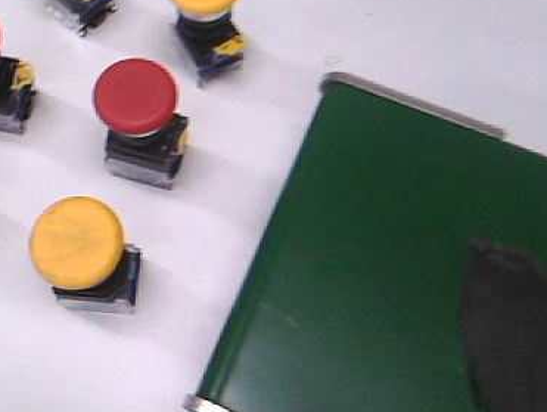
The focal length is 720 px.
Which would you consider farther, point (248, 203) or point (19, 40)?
point (19, 40)

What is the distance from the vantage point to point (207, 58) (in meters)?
0.372

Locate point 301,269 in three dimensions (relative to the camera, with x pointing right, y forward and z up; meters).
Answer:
(0.011, 0.298, -0.025)

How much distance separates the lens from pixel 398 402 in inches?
11.14

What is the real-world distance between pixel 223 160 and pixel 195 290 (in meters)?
0.071

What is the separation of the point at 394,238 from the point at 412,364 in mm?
49

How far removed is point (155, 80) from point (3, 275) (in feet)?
0.418

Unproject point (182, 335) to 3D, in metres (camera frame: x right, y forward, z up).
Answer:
(-0.044, 0.350, -0.061)

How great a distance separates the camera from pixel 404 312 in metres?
0.295

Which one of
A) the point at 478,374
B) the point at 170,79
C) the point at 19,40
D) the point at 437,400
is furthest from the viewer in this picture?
the point at 19,40

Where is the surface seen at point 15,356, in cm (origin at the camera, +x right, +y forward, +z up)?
(-12.2, 34.1, -7.1)

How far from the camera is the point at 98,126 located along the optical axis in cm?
38.5

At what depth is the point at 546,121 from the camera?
40.2 centimetres

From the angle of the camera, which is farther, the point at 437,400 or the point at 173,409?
the point at 173,409

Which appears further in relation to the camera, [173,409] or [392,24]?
[392,24]

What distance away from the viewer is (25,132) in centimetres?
38.1

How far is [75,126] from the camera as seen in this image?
38.4cm

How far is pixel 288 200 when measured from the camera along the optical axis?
0.309 metres

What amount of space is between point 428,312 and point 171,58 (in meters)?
0.202

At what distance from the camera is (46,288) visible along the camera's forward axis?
35.3 cm

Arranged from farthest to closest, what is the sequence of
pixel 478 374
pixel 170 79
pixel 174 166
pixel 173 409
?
1. pixel 174 166
2. pixel 173 409
3. pixel 170 79
4. pixel 478 374

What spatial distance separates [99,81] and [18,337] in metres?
0.129

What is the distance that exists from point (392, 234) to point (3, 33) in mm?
252
